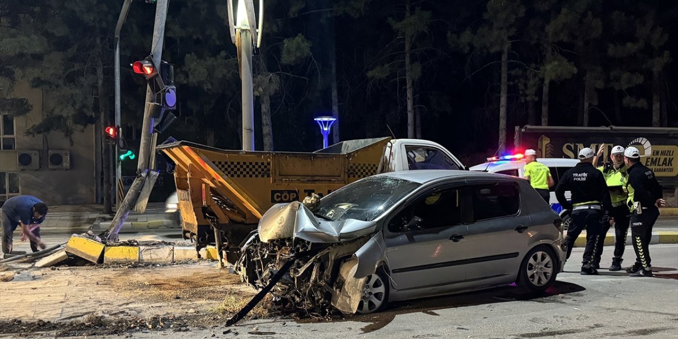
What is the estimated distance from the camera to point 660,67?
22391 mm

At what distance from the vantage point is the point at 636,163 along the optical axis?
304 inches

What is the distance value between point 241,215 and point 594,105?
72.2 ft

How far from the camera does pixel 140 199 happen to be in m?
10.2

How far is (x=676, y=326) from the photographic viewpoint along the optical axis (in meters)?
5.33

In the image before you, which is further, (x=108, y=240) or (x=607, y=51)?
(x=607, y=51)

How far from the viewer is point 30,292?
274 inches

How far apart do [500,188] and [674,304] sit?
228 centimetres

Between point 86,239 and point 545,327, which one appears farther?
point 86,239

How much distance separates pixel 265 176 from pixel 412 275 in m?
3.29

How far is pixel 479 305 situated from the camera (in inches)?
240

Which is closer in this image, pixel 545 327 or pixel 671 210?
pixel 545 327

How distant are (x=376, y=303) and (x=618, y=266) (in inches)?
177

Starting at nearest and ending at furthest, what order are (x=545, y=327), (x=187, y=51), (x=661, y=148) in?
(x=545, y=327) → (x=661, y=148) → (x=187, y=51)

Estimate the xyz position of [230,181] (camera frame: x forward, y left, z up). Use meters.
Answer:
(7.92, 1.56, -0.17)

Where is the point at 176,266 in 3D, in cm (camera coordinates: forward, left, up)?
(897, 266, -159)

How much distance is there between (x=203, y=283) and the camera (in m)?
7.39

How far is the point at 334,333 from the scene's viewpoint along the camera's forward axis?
5023mm

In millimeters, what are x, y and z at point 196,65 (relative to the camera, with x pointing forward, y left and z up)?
(20984, 5464, 3984)

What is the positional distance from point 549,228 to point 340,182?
130 inches

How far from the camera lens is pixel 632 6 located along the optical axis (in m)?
23.3

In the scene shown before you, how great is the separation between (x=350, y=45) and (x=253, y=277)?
21757 mm

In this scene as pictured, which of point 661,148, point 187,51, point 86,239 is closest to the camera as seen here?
point 86,239
